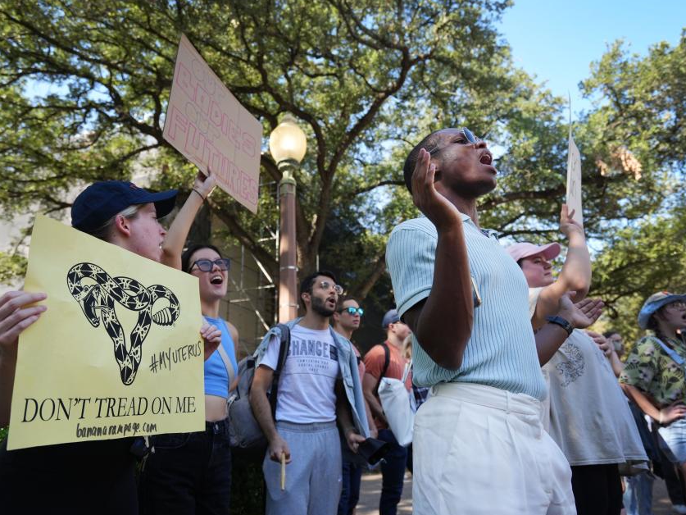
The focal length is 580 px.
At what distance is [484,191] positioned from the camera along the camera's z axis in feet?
6.98

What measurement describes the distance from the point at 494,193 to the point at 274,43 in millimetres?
6294

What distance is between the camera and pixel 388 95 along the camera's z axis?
1223 centimetres

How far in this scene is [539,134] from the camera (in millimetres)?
13656

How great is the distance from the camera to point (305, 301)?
184 inches

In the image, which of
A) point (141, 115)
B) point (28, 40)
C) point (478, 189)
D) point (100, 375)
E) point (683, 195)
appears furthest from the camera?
point (683, 195)

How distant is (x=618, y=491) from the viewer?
3.41m

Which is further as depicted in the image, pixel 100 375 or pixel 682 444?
pixel 682 444

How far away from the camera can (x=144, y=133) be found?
12.5 metres

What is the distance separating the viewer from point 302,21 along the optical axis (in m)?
11.1

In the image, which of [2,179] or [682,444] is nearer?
[682,444]

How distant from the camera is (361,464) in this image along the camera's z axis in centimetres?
452

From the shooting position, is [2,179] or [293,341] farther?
[2,179]

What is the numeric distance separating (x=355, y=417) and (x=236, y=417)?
90 cm

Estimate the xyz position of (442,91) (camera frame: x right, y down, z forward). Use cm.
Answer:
(225, -376, 1307)

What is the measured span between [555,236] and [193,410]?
15199 millimetres

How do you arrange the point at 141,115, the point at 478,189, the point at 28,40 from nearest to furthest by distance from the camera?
the point at 478,189 < the point at 28,40 < the point at 141,115

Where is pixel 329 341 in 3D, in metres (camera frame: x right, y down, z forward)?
(-0.11, 0.65, 4.46)

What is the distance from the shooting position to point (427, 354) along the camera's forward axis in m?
1.70

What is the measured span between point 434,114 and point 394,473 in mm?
10291

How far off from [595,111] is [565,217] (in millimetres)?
13985

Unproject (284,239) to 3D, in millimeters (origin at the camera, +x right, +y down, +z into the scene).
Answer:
(-551, -175, 5498)

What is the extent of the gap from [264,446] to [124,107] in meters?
9.80
